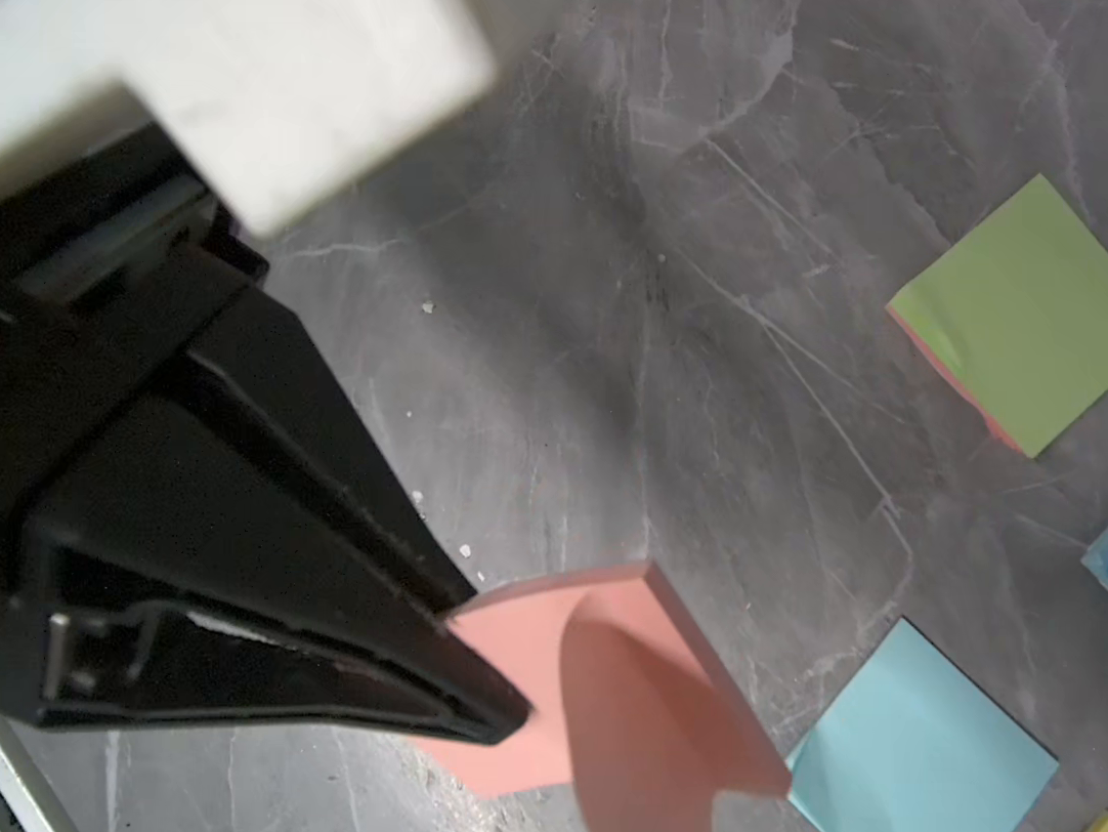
Q1. Check whether the width of the pale green page is under 40 mm.
A1. no

